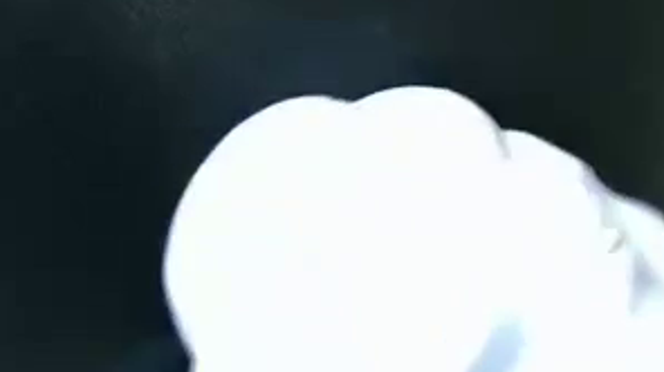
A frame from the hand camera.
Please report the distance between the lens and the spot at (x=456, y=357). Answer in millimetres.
81 millimetres
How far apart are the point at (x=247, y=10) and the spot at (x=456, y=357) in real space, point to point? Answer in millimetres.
50 millimetres
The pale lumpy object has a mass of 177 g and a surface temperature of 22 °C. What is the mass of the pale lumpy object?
177 g
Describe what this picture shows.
A very bright, overexposed white object with a lumpy, bulging outline fills the middle and right of the view. The background behind it is dark and almost featureless. A faint bluish patch shows near the bottom, and a little greyish detail is visible at the right.
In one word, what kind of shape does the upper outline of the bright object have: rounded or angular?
Rounded
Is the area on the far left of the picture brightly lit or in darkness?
It is in darkness.
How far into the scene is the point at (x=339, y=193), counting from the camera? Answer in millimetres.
90 millimetres
